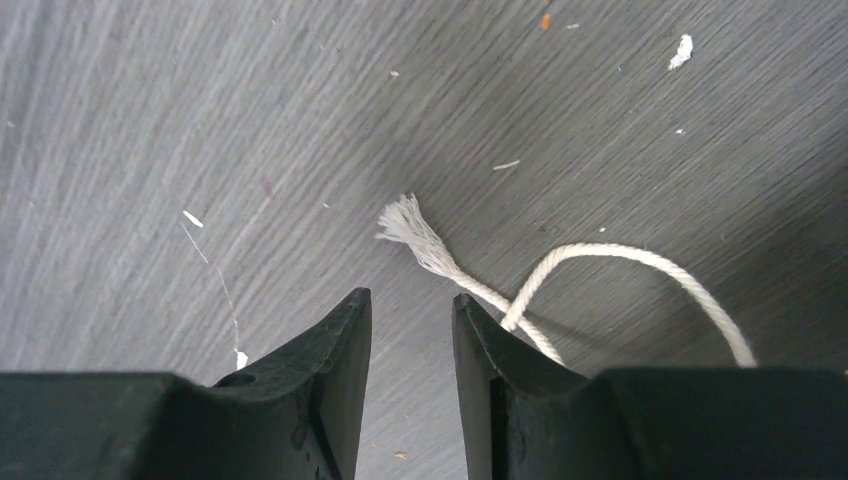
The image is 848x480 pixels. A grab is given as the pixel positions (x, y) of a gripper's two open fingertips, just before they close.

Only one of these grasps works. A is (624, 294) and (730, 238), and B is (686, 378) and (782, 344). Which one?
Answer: A

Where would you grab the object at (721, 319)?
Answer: [[676, 325], [740, 289]]

